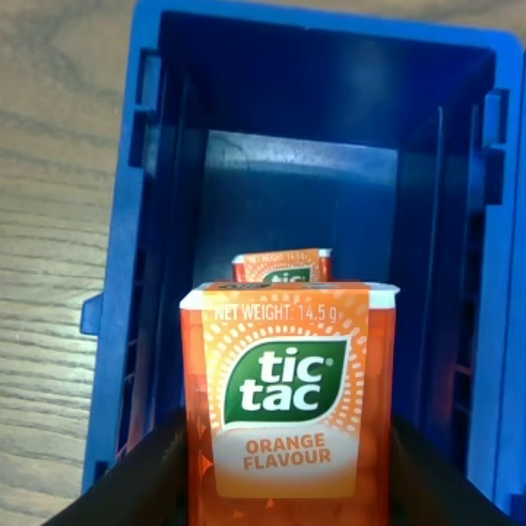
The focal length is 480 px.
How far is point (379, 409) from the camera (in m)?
0.080
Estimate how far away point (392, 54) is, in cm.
12.6
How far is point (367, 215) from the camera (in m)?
0.195
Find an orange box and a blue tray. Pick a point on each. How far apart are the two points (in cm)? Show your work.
Orange box: pixel (287, 342), depth ≈ 7.9 cm
Blue tray: pixel (329, 130), depth ≈ 18.4 cm
Offset in the image plane ≈ 6.7 cm
Depth offset = 18.4 − 7.9 = 10.5 cm
Total distance = √(offset in the image plane² + depth offset²) = √(6.7² + 10.5²) = 12.5 cm
